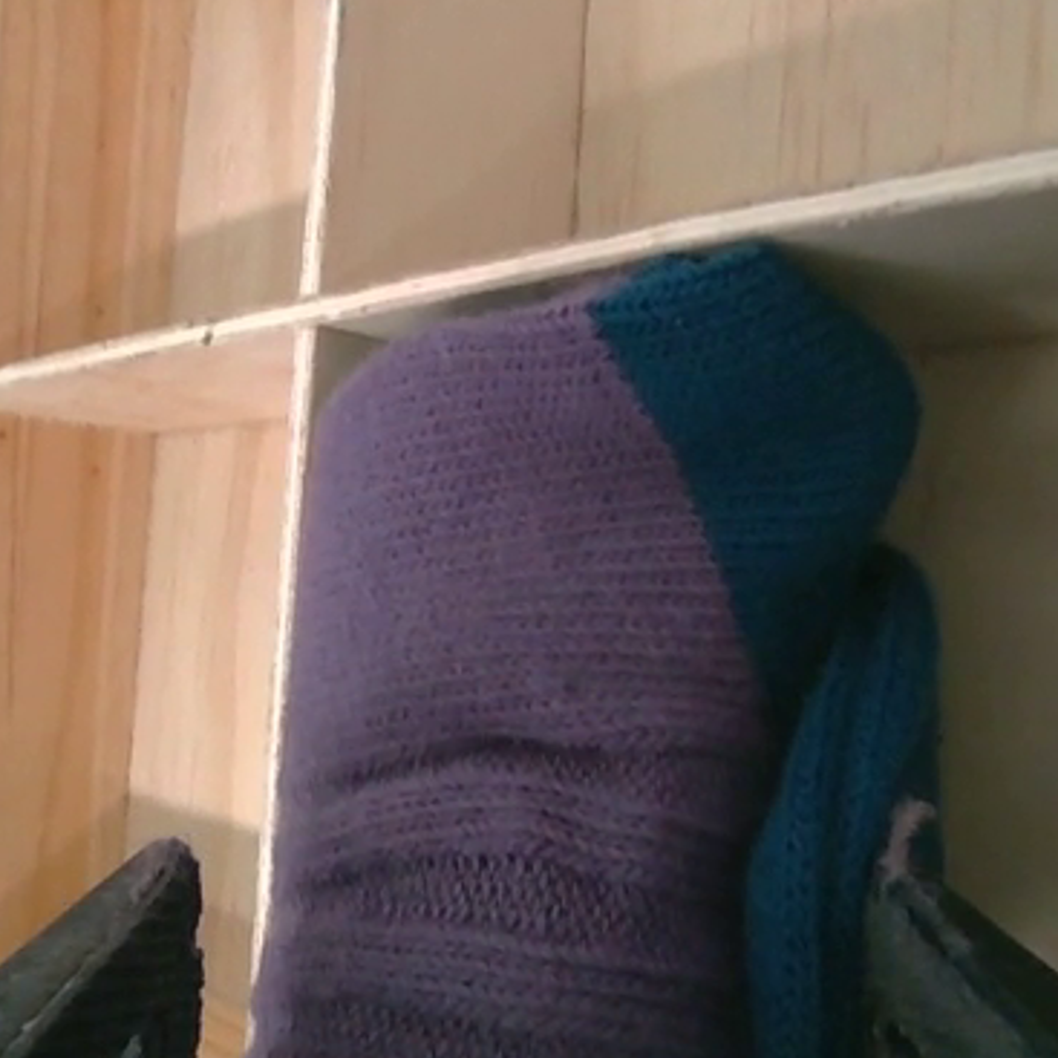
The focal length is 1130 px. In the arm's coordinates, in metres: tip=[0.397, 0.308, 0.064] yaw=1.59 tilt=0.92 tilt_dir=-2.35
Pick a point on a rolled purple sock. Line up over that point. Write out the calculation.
Rolled purple sock: pixel (526, 722)
Where the gripper would land: (516, 903)
Gap right in the image ≈ 0.005 m
Gap up in the image ≈ 0.015 m
Image right, in the arm's axes = (cos(yaw), sin(yaw)) = (cos(1.59), sin(1.59)) = (-0.019, 1.000)
Image up, in the arm's axes = (-sin(yaw), cos(yaw)) = (-1.000, -0.019)
Move = gap right × image right + gap up × image up = 0.005 × (-0.019, 1.000) + 0.015 × (-1.000, -0.019) = (-0.015, 0.005) m
Goal = tip + move = (0.397, 0.308) + (-0.015, 0.005) = (0.382, 0.313) m
Length of the move = √((-0.015)² + 0.005²) = 0.016 m
Lined up already (within 0.02 m)? 0.016 < 0.02, so yes
